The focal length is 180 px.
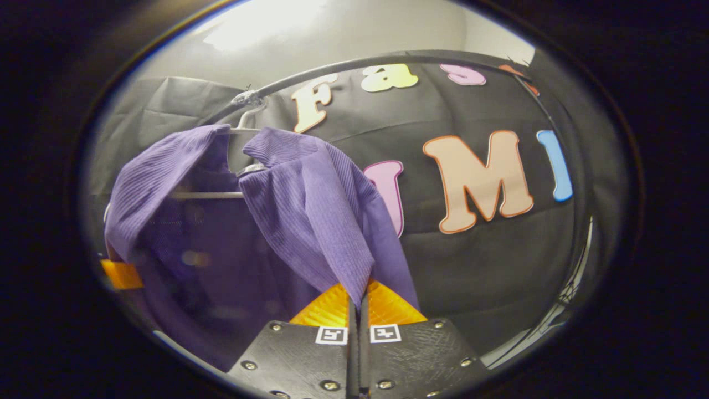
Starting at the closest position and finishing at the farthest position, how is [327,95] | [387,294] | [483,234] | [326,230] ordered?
[387,294]
[326,230]
[483,234]
[327,95]

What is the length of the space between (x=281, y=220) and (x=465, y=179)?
0.444 m

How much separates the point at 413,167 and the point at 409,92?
1.102ft

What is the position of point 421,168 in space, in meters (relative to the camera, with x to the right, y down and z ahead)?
(0.177, -0.109, 0.446)

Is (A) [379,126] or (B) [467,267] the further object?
(A) [379,126]

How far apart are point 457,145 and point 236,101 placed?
0.501m

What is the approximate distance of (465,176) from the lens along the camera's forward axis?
1.309 ft

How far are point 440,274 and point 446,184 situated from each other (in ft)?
0.917

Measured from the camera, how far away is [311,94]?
0.612 metres

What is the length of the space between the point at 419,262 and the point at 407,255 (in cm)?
4.3

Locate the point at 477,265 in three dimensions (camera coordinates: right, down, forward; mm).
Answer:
(343, 197, 386)

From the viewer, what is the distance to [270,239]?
13.8 centimetres

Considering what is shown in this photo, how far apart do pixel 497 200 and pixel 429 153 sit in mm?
244

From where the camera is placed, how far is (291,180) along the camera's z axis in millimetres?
154

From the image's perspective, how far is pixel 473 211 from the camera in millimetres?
396

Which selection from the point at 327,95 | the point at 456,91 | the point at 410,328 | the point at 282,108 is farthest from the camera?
the point at 282,108

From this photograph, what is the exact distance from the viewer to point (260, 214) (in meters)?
0.136

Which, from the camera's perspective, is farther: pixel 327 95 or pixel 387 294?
pixel 327 95

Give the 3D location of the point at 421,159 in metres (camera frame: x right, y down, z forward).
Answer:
(0.177, -0.138, 0.446)

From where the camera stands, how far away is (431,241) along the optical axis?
436mm

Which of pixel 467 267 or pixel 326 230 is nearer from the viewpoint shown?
pixel 326 230

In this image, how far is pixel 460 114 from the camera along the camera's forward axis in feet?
1.386

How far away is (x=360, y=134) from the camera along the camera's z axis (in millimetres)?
522
